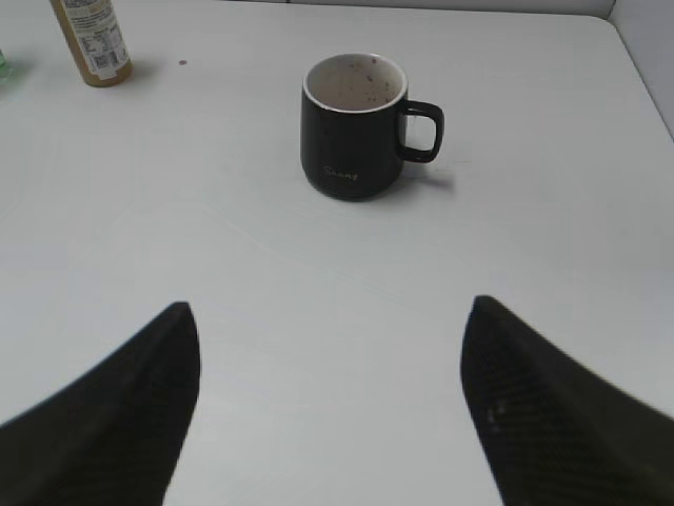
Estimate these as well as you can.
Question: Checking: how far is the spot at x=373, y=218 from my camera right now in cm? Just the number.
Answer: 42.1

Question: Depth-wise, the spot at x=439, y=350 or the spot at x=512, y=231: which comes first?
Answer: spot at x=439, y=350

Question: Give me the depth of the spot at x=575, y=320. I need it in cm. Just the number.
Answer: 36.2

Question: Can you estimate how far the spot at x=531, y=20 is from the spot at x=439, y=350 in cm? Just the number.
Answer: 45.4

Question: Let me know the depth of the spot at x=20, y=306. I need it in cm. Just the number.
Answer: 36.8

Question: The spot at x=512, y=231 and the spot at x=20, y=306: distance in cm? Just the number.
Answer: 36.9

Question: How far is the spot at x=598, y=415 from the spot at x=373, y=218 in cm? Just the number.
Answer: 34.8

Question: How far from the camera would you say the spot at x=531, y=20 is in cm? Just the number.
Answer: 61.6

